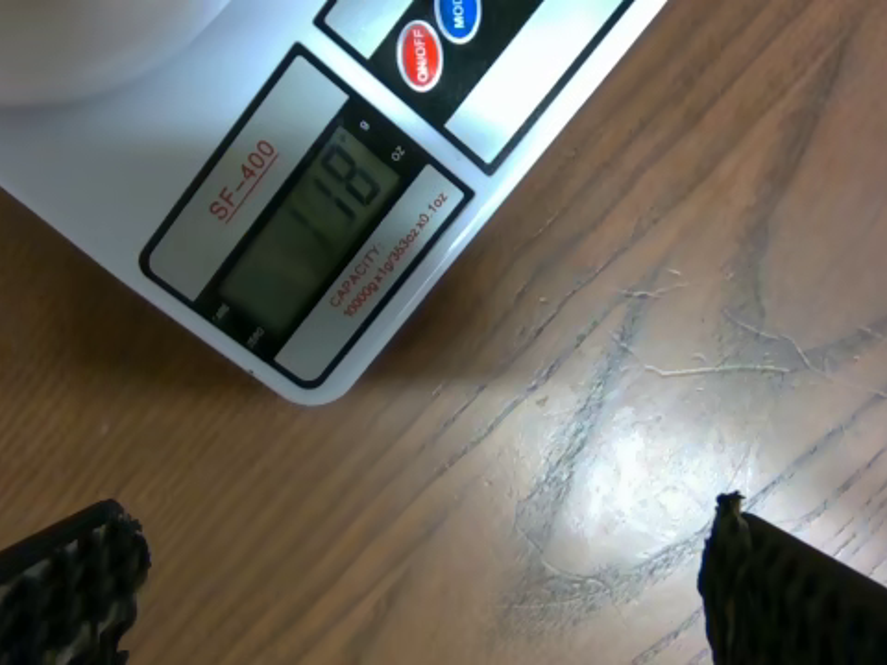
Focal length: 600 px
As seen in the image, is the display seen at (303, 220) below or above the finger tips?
above
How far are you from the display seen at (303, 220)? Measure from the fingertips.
8.9 centimeters
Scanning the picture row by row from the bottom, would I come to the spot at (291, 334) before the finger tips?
no
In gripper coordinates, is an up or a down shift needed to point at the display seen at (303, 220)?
up
